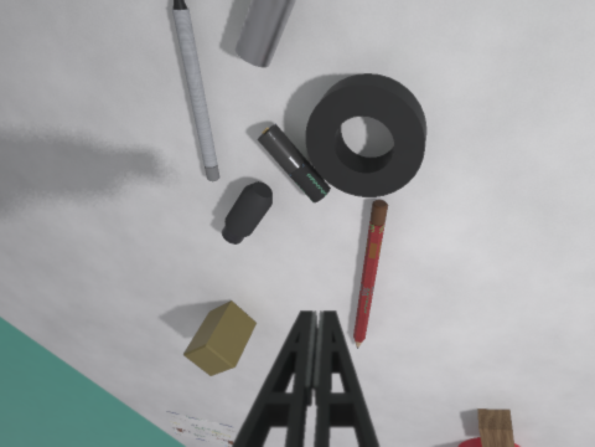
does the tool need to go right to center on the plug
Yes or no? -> No.
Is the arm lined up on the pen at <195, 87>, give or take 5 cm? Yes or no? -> No.
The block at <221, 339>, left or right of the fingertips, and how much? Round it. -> 9 cm to the left.
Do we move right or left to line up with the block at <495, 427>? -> Right.
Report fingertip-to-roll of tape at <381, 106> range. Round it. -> Approximately 11 cm.
